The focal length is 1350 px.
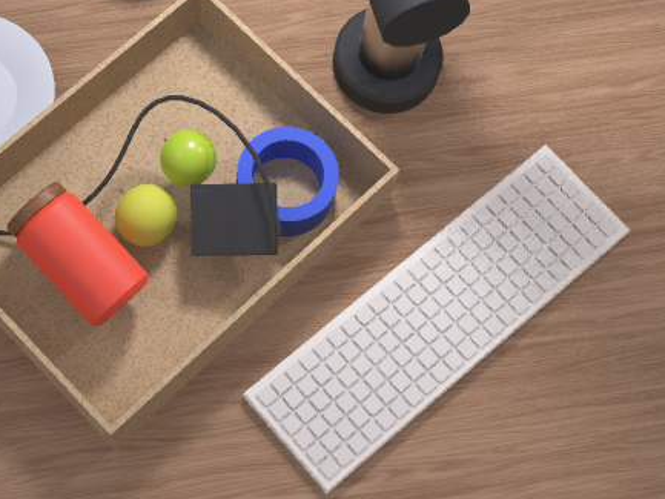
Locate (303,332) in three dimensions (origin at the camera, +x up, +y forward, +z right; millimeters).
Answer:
(-86, 1407, -30)

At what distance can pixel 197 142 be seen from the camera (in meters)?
1.37

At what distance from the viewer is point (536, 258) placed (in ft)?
4.74

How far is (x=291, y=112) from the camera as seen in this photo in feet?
4.87

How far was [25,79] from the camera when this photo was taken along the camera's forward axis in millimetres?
1461

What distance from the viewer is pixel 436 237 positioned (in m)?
1.44

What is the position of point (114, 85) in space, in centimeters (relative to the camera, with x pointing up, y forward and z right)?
(17.9, 145.8, -23.8)

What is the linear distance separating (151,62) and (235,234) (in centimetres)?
25.2

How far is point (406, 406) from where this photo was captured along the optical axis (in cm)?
137.5

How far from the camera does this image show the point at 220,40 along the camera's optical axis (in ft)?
4.93

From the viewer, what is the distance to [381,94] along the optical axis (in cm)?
146.7

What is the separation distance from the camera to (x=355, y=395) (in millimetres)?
1374

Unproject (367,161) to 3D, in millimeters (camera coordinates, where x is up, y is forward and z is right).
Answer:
(92, 1428, 37)
